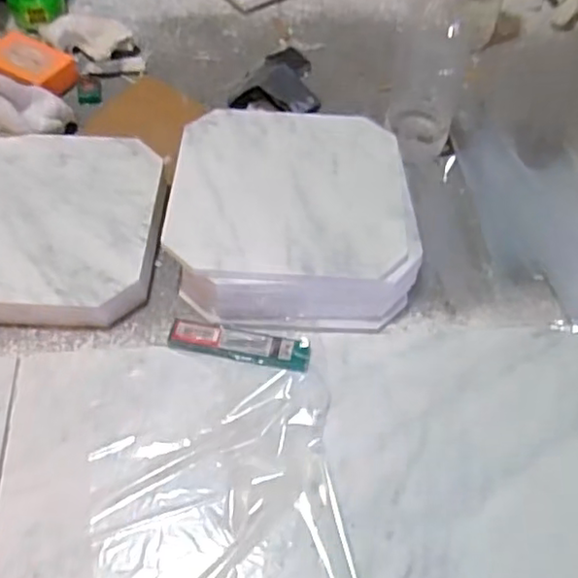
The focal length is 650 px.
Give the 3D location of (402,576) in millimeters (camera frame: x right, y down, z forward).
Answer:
(76, 191, 436)

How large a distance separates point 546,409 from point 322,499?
0.613 ft

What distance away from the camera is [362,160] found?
1.929ft

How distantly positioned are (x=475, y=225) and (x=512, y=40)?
0.352 m

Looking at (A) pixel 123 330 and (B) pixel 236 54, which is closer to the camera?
(A) pixel 123 330

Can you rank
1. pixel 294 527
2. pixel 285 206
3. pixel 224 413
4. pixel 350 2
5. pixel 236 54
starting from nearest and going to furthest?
pixel 294 527 < pixel 224 413 < pixel 285 206 < pixel 236 54 < pixel 350 2

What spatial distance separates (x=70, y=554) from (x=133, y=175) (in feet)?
1.091

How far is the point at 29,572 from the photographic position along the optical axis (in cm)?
42.8

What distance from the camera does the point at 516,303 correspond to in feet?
1.912

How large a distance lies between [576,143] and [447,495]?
450mm

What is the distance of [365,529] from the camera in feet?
1.487

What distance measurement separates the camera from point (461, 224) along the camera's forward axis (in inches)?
24.84

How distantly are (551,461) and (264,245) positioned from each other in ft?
0.882

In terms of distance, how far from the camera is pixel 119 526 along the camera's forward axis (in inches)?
17.59

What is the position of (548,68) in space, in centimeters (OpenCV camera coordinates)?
(32.2, -27.4, 80.4)

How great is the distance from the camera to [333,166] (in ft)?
1.912

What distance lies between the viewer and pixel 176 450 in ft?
1.574

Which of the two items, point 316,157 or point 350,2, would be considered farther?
point 350,2

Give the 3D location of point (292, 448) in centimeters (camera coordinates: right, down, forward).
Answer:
(0.3, 11.7, 48.0)

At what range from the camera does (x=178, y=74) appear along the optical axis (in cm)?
76.8

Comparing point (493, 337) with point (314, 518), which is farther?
point (493, 337)

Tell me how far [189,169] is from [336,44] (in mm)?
359

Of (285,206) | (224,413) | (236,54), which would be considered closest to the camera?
(224,413)
